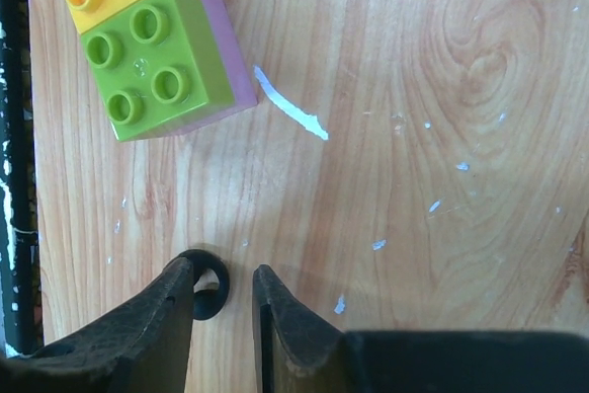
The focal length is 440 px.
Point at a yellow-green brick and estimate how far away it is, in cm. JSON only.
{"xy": [152, 50], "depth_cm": 11.4}
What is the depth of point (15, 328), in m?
0.221
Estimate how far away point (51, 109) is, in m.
0.178
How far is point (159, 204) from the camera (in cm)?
17.0
